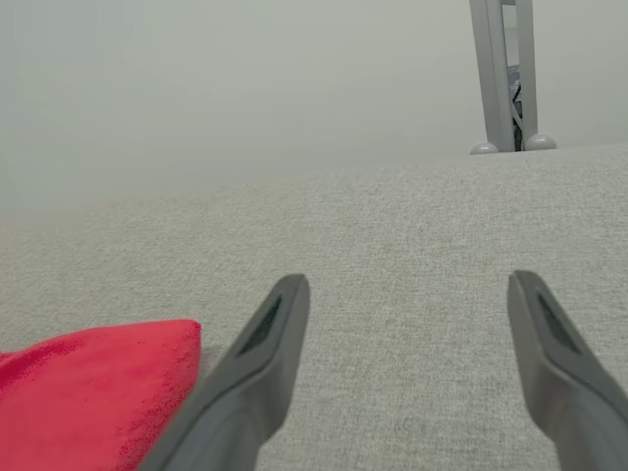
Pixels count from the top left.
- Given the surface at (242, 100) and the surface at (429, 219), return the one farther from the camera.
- That's the surface at (242, 100).
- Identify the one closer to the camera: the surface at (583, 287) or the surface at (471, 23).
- The closer one is the surface at (583, 287).
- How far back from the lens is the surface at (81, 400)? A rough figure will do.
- Roughly 206 millimeters.
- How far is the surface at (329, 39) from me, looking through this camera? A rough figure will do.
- I'd estimate 613 millimeters.
